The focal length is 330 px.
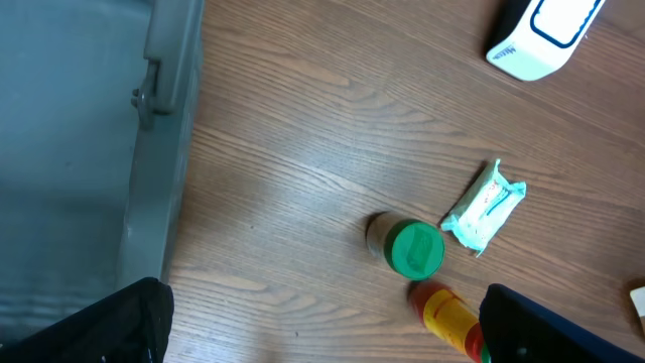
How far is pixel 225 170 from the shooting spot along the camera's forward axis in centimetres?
39.8

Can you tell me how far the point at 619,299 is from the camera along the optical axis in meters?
0.542

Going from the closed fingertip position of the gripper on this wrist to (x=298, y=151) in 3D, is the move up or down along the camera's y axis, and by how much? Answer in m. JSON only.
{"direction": "up", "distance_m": 0.073}

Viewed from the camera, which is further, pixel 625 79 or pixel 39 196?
pixel 625 79

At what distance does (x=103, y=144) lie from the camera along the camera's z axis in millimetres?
364

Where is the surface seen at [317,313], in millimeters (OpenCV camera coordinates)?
(-8, 172, 432)

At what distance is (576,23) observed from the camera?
0.409 m

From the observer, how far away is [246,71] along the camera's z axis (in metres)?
0.398

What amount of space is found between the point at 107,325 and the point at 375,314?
1.391 feet

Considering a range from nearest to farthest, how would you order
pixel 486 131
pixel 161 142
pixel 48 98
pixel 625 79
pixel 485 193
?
pixel 161 142
pixel 48 98
pixel 485 193
pixel 486 131
pixel 625 79

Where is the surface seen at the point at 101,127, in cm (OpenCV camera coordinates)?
(-24.9, -6.1, 36.3)

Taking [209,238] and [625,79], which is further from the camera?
[625,79]

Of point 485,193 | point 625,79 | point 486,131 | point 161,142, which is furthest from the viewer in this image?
point 625,79

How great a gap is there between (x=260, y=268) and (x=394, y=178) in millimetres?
212

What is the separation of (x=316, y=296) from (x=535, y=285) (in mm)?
347

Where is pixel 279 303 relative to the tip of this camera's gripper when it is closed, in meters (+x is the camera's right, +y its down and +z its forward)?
(-0.056, 0.121, 0.325)

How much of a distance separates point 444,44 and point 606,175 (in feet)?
1.144

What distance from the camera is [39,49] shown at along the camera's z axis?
13.67 inches

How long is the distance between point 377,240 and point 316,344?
0.544 ft

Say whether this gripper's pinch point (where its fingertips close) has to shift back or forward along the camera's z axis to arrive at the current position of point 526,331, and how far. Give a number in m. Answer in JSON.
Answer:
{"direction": "back", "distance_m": 0.020}

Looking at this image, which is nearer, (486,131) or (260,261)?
(260,261)

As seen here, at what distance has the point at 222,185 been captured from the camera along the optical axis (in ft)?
1.306

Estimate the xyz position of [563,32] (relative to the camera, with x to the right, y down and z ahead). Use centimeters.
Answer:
(30.5, -19.0, 41.1)

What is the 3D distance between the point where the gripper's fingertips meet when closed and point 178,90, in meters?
0.180

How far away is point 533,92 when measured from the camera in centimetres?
48.9

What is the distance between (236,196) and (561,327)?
37.0cm

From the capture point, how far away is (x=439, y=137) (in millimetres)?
458
